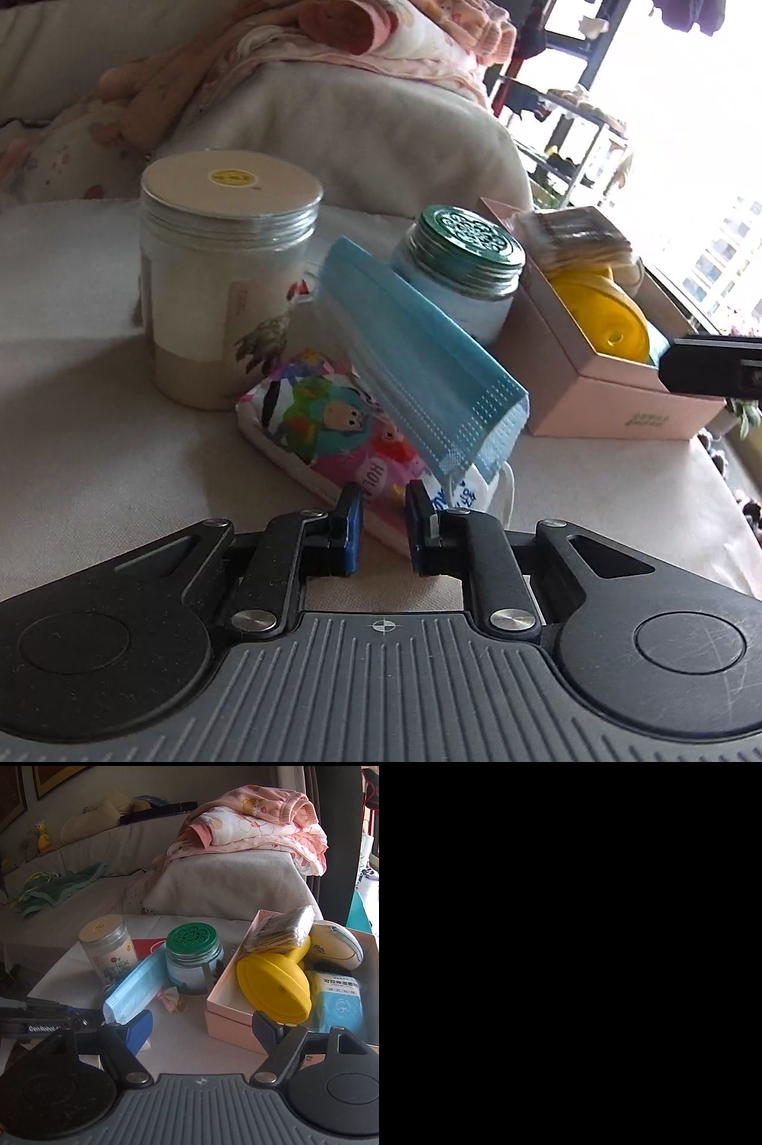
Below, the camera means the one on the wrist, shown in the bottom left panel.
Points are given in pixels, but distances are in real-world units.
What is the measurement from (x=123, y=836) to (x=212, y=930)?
1001 mm

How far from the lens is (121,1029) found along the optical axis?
0.09m

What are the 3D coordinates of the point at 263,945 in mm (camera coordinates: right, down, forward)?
(84, -11, 237)

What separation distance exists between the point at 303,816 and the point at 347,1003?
405 mm

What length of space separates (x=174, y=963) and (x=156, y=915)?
25.7 cm

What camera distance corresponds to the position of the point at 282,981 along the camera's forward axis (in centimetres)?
19.7

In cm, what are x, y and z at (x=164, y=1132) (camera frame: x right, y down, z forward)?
(-0.7, 4.0, 3.7)

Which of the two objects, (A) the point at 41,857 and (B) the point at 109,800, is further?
(A) the point at 41,857

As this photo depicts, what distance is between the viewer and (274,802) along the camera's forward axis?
32.7 cm

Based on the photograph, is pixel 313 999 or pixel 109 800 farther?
pixel 109 800

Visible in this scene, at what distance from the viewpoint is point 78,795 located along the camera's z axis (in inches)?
41.54

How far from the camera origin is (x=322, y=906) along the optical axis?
84.3cm

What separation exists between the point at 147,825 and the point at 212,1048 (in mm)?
1045

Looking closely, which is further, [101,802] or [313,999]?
[101,802]

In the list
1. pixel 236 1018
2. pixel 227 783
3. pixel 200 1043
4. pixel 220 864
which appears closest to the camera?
pixel 236 1018

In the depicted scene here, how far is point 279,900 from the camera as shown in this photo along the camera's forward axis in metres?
0.35

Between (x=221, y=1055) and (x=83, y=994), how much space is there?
24.9cm

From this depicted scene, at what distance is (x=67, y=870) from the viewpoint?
1.22 metres

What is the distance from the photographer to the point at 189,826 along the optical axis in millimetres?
367

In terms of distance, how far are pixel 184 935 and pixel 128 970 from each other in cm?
10.7

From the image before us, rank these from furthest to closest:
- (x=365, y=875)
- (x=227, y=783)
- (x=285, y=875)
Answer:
1. (x=365, y=875)
2. (x=227, y=783)
3. (x=285, y=875)

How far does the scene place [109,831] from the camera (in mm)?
993

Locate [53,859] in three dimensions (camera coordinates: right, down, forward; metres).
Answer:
(-0.958, -0.677, 1.203)
